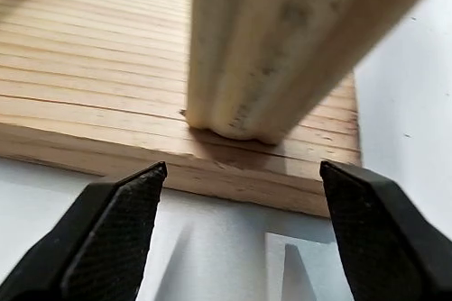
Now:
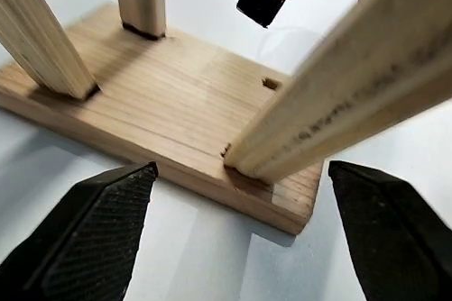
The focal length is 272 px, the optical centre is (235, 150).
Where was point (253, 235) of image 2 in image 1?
[268, 236]
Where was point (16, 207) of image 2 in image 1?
out of view
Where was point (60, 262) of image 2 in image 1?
on the gripper
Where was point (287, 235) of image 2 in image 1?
[322, 222]
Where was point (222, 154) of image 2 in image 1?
[182, 112]
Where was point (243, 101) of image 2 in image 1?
hidden
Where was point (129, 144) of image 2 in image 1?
[18, 132]
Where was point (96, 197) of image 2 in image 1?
on the gripper
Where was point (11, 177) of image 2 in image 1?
out of view
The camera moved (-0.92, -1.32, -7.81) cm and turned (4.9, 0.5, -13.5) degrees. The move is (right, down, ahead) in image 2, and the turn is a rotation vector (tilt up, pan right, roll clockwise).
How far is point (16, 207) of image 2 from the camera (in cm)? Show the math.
Match in image 1: out of view, so can't triangulate
Depth by eye ≈ 16.7 cm
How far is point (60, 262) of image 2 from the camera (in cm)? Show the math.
Match in image 1: it moves with the camera, so can't triangulate
Depth by eye ≈ 5.2 cm
